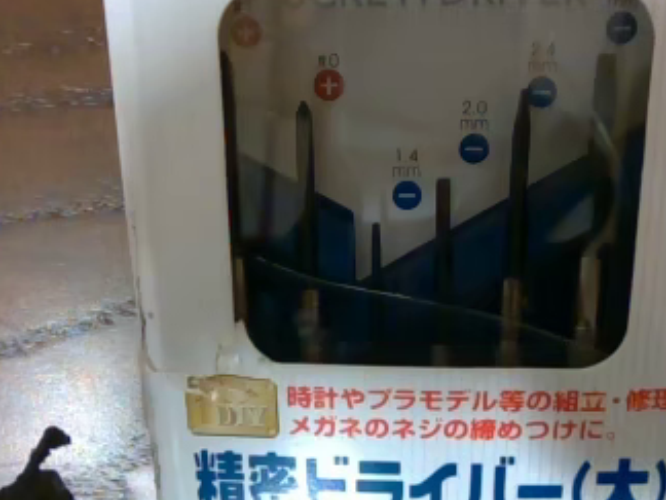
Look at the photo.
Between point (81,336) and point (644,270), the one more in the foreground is point (644,270).
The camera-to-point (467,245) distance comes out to 9.3 cm.
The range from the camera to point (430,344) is 8.8 cm.
